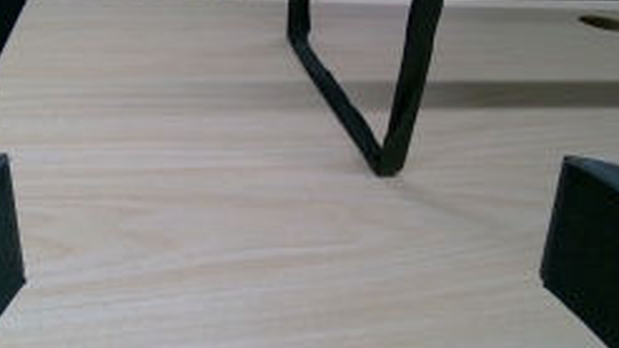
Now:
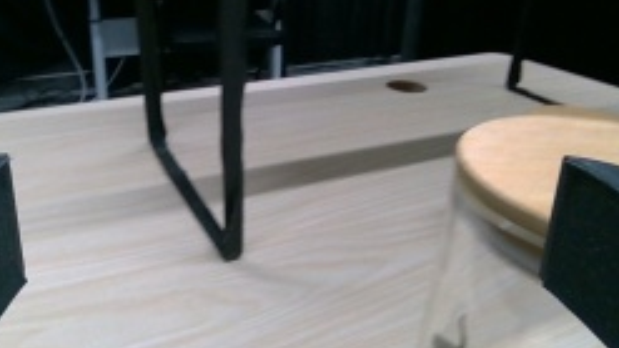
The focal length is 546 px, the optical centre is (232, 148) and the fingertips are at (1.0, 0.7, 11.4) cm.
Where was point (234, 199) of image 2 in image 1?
[403, 110]
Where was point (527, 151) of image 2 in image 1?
out of view
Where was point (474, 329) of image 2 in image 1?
out of view
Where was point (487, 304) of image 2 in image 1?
out of view
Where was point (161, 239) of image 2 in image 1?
[298, 138]
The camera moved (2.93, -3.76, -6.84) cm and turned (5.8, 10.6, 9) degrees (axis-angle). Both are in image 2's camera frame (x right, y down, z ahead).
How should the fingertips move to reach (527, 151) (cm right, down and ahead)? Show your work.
In image 1: out of view, so can't triangulate
Depth: about 13.0 cm
Right of the camera = (x - centre x) * depth / focal length = (527 - 232) * 13.0 / 546 = 7.0 cm
Down from the camera = (y - centre y) * depth / focal length = (151 - 148) * 13.0 / 546 = 0.1 cm
Offset = (right, down, depth) - fingertips = (7.0, 0.1, 13.0) - (1.0, 0.7, 11.4) = (6.0, -0.6, 1.6) cm
Is that point where the fingertips would close? no
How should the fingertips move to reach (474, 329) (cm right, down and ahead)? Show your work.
In image 1: out of view, so can't triangulate
Depth: about 12.5 cm
Right of the camera = (x - centre x) * depth / focal length = (474 - 232) * 12.5 / 546 = 5.5 cm
Down from the camera = (y - centre y) * depth / focal length = (329 - 148) * 12.5 / 546 = 4.1 cm
Offset = (right, down, depth) - fingertips = (5.5, 4.1, 12.5) - (1.0, 0.7, 11.4) = (4.5, 3.4, 1.1) cm
Is that point where the fingertips would close? no
